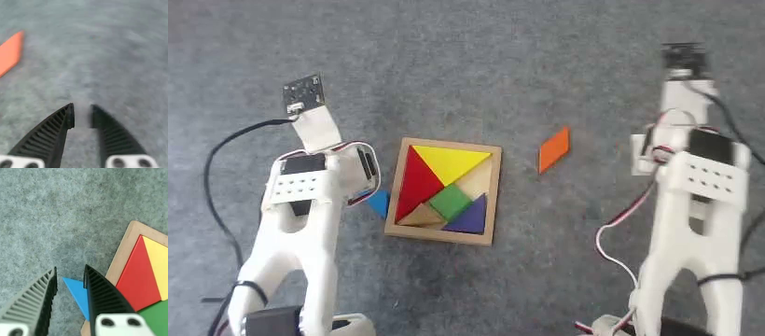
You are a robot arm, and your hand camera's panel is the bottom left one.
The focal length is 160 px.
Q1. Need the closer of point (0, 321) and the blue triangle at pixel (75, 290) to the camera.
A1. Point (0, 321).

Q2. What depth would a depth sensor at the camera report for point (88, 230)? I need it in millimetres.
A2. Approximately 150 millimeters.

Q3. Find which of point (143, 326) and point (62, 227) lies farther from the camera.
A3. Point (62, 227).

